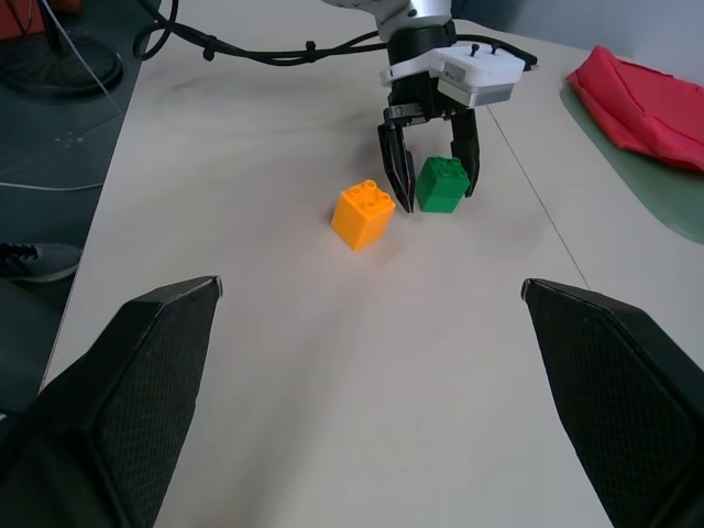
distance camera to point column 364, row 270 (centimetres) = 31.7
farther from lens, point column 155, row 340 or point column 479, row 50 = point column 479, row 50
depth reading for point column 662, row 503 (centimetres) = 5.8
